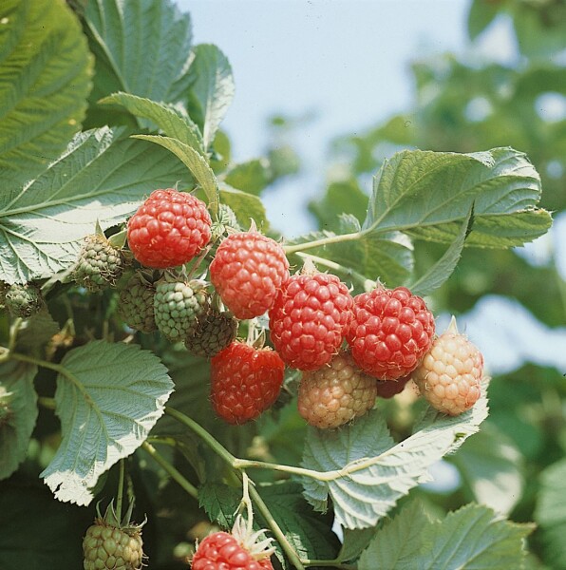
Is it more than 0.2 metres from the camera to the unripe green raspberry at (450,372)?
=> Yes.
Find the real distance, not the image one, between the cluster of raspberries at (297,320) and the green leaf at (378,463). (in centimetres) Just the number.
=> 3.6
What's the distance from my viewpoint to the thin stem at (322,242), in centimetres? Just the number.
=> 27.4
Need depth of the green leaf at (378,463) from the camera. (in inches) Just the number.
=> 9.8
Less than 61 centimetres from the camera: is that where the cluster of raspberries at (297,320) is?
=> Yes.
